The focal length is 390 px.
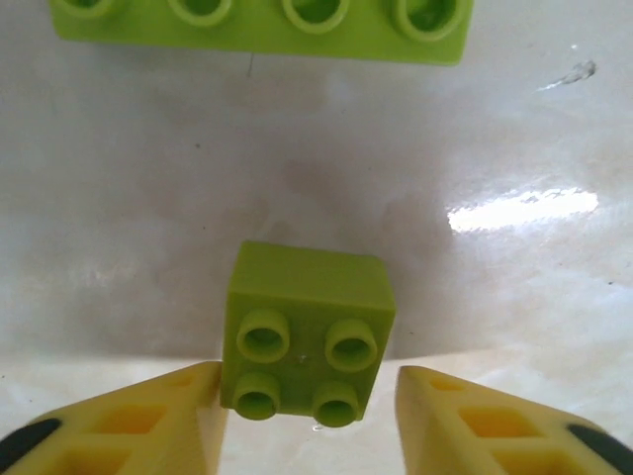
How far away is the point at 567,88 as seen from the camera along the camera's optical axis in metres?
0.072

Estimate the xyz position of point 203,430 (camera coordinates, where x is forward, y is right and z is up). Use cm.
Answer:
(7.5, -2.1, -3.7)

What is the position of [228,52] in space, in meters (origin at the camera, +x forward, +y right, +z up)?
(0.069, -0.014, 0.033)

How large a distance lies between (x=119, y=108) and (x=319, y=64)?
3.9 cm

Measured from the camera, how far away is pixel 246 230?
85 millimetres

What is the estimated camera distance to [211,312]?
0.311 feet

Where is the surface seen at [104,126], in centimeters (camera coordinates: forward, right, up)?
(7.4, -4.0, 2.2)

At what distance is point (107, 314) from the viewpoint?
9.5cm

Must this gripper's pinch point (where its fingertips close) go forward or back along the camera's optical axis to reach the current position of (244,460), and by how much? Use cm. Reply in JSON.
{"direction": "forward", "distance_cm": 2.8}

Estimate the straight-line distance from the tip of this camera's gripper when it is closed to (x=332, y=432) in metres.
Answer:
0.032

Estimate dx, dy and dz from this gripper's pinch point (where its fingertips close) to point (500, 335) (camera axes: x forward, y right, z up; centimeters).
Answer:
(0.5, 4.8, 1.0)

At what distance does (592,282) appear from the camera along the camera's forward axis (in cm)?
9.1

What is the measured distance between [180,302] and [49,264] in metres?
0.031

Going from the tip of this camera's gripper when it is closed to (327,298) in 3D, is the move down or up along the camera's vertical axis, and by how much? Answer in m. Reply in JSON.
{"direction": "up", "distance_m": 0.024}

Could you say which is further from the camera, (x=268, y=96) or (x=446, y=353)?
(x=446, y=353)

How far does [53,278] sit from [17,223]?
0.048ft

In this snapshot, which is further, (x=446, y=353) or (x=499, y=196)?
(x=446, y=353)

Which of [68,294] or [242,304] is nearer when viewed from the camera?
[242,304]

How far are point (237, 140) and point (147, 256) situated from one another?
0.035m

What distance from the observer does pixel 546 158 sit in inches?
3.06

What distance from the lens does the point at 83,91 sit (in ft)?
0.235

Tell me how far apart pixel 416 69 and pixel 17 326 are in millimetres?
110

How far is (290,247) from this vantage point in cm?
8.6

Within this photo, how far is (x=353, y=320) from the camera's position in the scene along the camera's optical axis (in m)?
0.072
